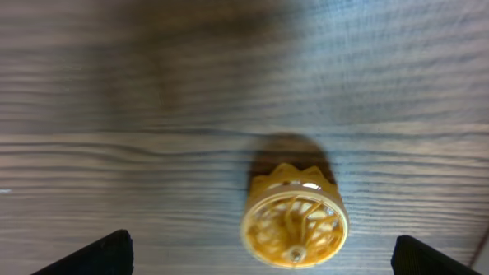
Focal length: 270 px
Prompt: What is the forward (approach-axis) distance from the jaw tips to the small yellow ridged disc?
Response: Around 2.5 cm.

Prompt: How much left-right adjustment before the fingers are lined up with the small yellow ridged disc?
Response: 1.5 cm right.

